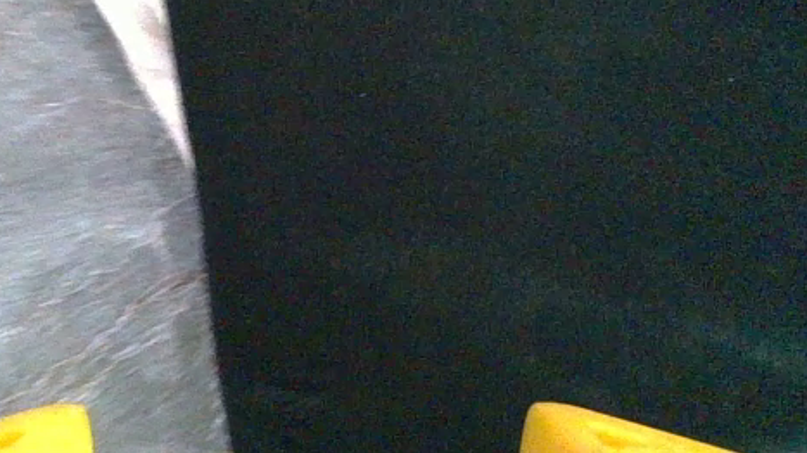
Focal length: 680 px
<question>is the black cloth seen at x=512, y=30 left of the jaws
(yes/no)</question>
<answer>No</answer>
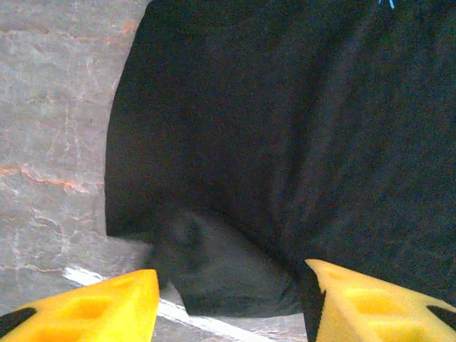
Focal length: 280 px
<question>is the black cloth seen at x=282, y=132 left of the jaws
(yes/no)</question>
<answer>No</answer>
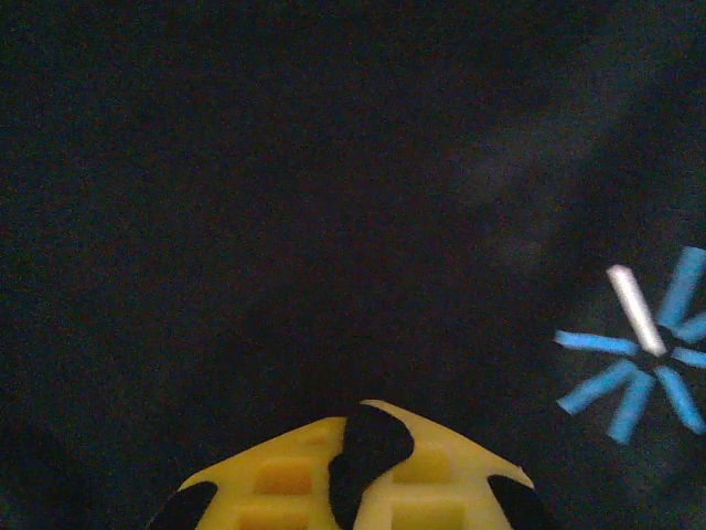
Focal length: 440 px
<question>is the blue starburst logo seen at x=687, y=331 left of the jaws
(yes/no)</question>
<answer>No</answer>
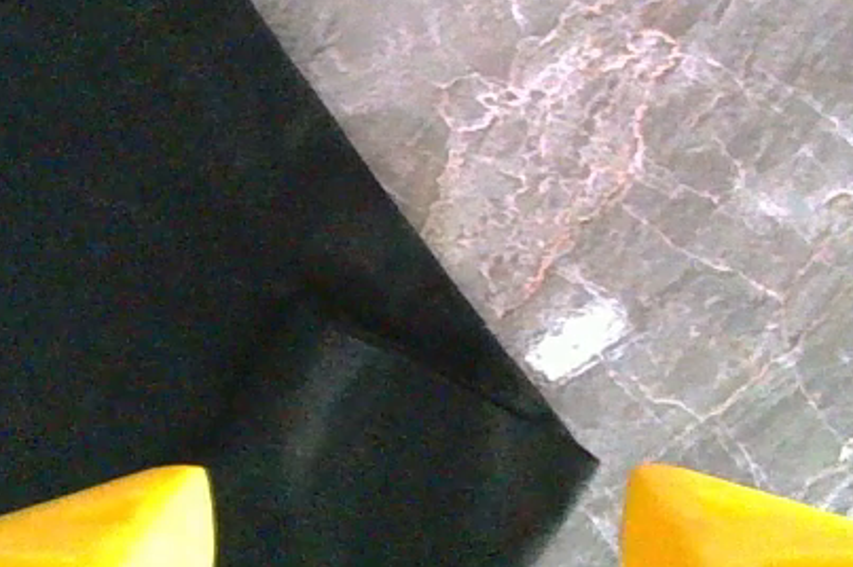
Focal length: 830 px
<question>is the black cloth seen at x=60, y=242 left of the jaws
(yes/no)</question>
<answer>Yes</answer>
